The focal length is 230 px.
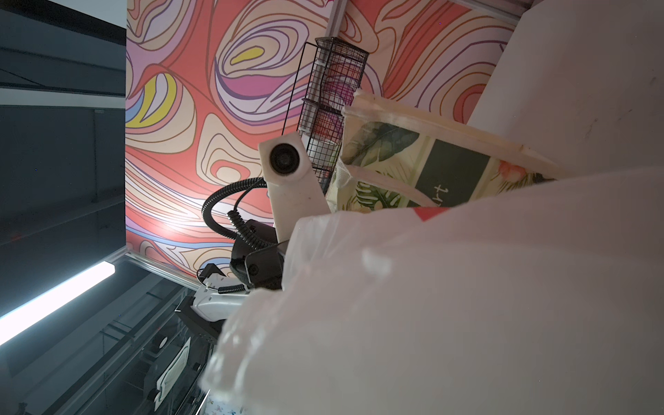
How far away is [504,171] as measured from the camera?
0.856 feet

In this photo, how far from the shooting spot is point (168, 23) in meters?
0.607

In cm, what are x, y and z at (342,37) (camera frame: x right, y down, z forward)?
(2.5, -39.9, 58.4)

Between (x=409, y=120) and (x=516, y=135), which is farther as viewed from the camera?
(x=516, y=135)

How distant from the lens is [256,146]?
689 millimetres

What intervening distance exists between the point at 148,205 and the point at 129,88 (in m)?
0.357

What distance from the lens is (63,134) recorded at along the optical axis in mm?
1977

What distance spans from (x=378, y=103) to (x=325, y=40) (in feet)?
1.194

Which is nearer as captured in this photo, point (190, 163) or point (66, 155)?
point (190, 163)

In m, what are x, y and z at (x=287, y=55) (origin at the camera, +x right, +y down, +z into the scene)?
(-0.119, -0.377, 0.608)

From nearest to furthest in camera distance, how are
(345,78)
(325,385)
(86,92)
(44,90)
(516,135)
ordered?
(325,385) < (516,135) < (345,78) < (44,90) < (86,92)

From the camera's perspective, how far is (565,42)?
35.1 centimetres

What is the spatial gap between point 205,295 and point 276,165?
0.321 meters

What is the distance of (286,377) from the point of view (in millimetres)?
62

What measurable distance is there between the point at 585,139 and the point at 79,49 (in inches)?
124.19

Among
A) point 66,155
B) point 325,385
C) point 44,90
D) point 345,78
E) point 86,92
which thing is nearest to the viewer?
point 325,385

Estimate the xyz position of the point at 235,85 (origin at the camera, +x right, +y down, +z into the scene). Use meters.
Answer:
(-0.274, -0.324, 0.642)

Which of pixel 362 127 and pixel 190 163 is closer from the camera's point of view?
pixel 362 127

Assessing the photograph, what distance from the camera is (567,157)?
28.1 centimetres

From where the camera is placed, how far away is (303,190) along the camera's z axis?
0.171 m

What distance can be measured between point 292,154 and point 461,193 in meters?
0.208

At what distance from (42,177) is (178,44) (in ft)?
8.199

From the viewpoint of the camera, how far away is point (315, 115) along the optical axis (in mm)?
621
